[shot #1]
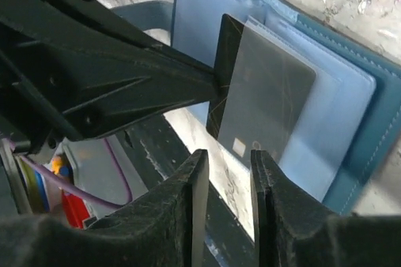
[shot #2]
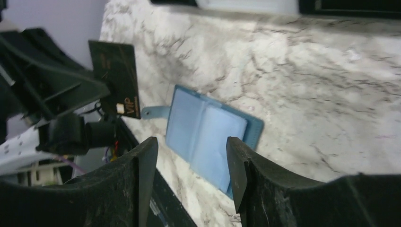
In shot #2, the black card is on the left.
